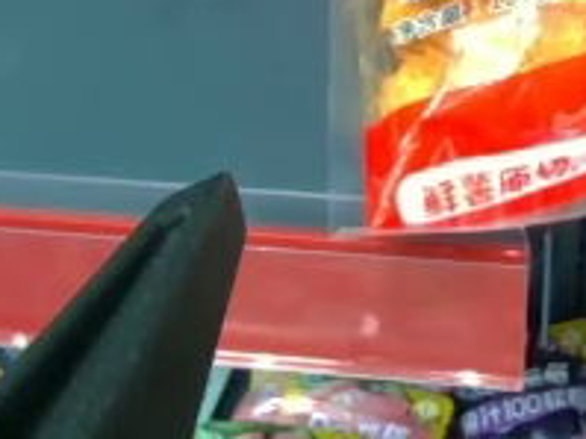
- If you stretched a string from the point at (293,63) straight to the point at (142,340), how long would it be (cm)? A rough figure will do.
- approximately 22 cm
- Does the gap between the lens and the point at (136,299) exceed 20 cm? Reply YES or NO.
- NO
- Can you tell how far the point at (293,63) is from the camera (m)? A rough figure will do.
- approximately 0.31 m
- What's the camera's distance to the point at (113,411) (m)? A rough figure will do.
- approximately 0.09 m
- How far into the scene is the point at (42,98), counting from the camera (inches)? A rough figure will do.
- approximately 13 in
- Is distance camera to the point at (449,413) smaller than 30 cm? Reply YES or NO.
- NO
